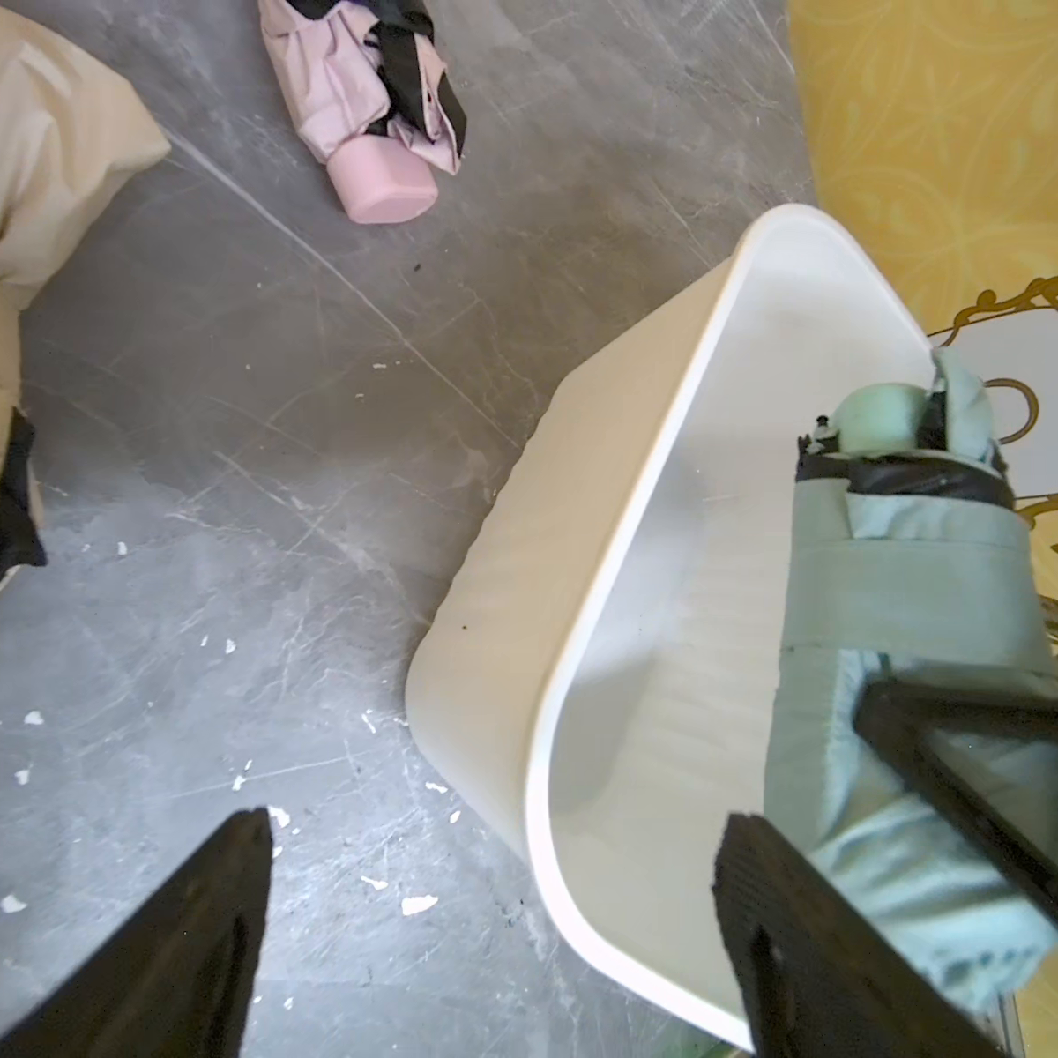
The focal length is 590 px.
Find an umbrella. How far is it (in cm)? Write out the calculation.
Position in the image: (361, 71)
Opposite edges: (295, 123), (445, 70)
Size in the image = sqrt((445 - 295)^2 + (123 - 70)^2) = 159 px
Real size: about 6.5 cm
Depth = focal length * real size / size in the image = 590 * 6.5 / 159 = 24.1 cm
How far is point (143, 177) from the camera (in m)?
0.239
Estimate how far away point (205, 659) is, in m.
0.231
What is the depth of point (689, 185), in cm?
39.4
